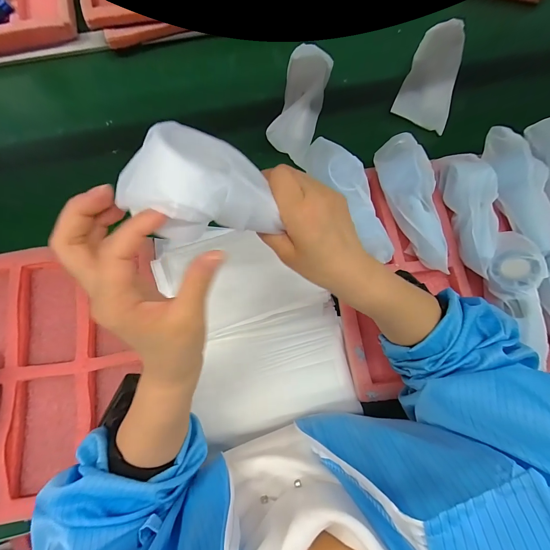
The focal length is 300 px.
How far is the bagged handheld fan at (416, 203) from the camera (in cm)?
43.1
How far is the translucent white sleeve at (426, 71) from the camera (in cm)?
53.0
